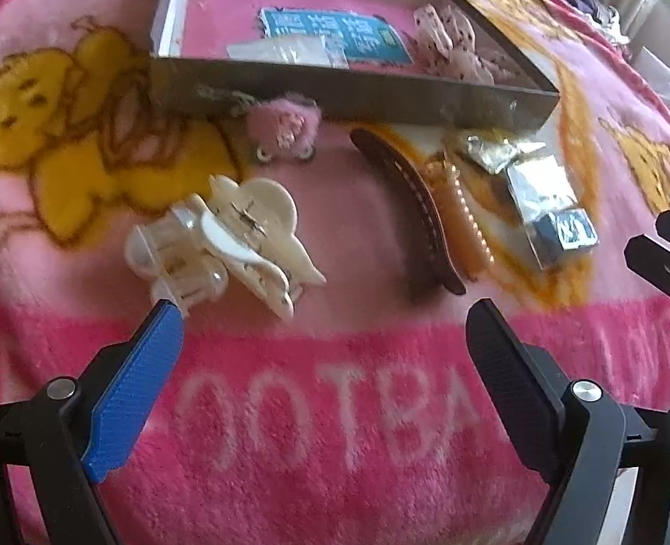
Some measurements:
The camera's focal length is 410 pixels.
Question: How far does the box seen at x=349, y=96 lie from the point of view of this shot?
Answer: About 23.0 centimeters

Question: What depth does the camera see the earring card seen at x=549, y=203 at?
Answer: About 26.2 centimeters

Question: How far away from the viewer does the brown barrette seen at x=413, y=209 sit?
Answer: About 21.1 centimeters

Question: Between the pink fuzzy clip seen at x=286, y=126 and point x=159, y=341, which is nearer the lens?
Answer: Point x=159, y=341

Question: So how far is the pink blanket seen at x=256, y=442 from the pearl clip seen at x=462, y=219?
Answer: About 15.9 centimeters

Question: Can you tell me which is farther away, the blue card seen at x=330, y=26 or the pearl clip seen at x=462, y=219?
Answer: The blue card

